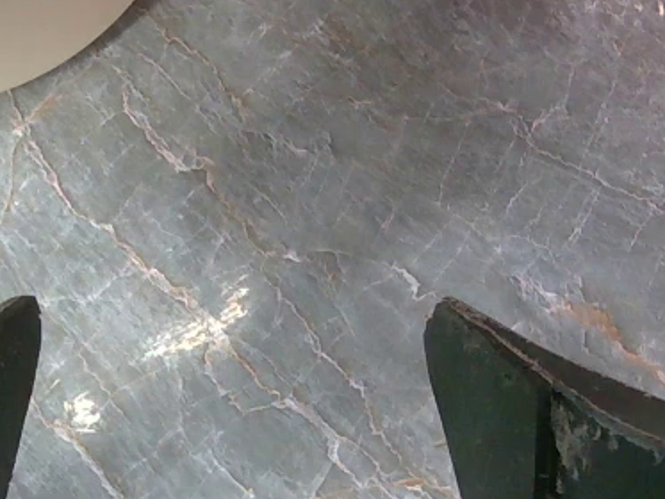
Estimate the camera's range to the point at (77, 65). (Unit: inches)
9.7 inches
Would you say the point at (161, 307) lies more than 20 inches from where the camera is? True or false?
false
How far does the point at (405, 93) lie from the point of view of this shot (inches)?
9.9 inches
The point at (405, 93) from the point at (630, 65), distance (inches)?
3.0 inches
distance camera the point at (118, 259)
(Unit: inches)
10.0 inches
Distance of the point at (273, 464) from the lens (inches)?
10.4 inches
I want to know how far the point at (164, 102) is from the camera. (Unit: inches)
9.8 inches
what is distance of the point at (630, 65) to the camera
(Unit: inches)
9.9 inches
